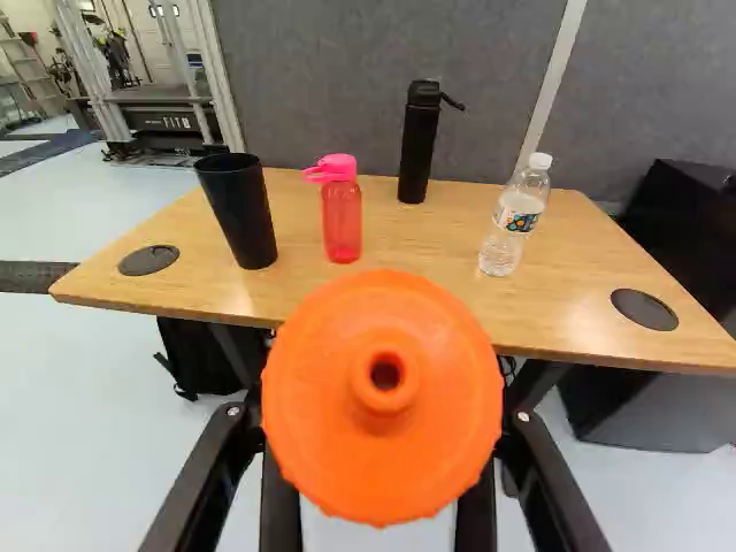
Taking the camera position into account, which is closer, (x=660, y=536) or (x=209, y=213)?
(x=209, y=213)

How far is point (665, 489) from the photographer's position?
792 mm

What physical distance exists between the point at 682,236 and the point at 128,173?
3.853 m

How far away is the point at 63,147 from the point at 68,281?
4657 mm

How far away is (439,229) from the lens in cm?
59.5

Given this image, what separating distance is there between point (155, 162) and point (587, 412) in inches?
153.77

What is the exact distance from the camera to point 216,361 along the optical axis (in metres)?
0.934

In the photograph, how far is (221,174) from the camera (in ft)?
1.165

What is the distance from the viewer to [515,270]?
1.608 ft

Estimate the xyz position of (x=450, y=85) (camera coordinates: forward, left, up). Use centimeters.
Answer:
(69.0, -18.6, 51.2)

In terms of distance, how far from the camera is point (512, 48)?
62.8cm

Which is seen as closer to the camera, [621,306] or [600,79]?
[621,306]

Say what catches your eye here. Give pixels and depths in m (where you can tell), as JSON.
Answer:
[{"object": "black bottle", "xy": [418, 143], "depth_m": 0.594}, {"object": "black cup", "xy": [238, 212], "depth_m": 0.396}, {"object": "green bottle", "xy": [385, 459]}, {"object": "clear bottle", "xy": [513, 222]}]

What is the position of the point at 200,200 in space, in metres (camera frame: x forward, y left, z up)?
(0.667, 0.429, 0.212)

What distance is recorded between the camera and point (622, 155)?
735mm

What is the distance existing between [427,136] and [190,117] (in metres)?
2.800

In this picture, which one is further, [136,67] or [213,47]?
[136,67]

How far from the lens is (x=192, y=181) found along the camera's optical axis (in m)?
2.489
